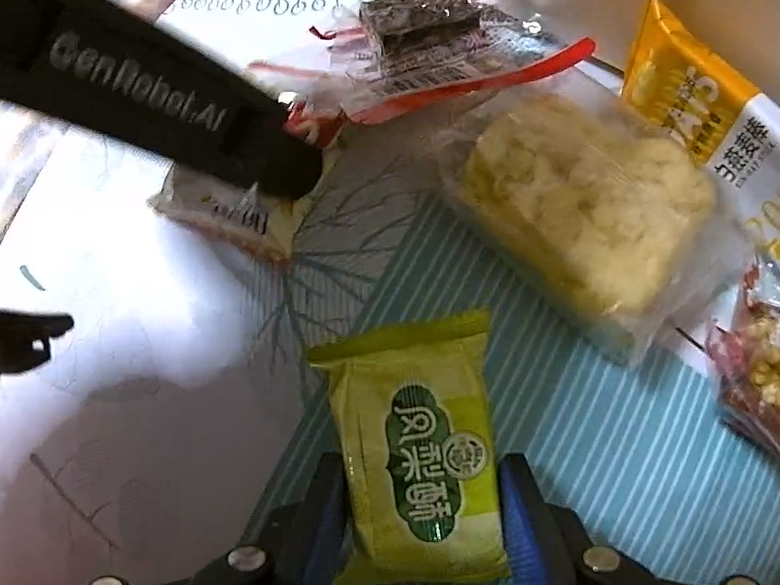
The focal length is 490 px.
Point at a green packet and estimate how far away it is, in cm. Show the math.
Location: (405, 389)
Edge pixels: (343, 456), (492, 445)
Size in pixels = sqrt((492 - 343)**2 + (456 - 445)**2) = 149 px
Actual size ~ 3.7 cm
Depth = focal length * actual size / size in pixels = 490 * 3.7 / 149 = 12.2 cm
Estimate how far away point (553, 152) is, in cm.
12.9
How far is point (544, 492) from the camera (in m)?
0.132
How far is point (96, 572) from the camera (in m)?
0.139
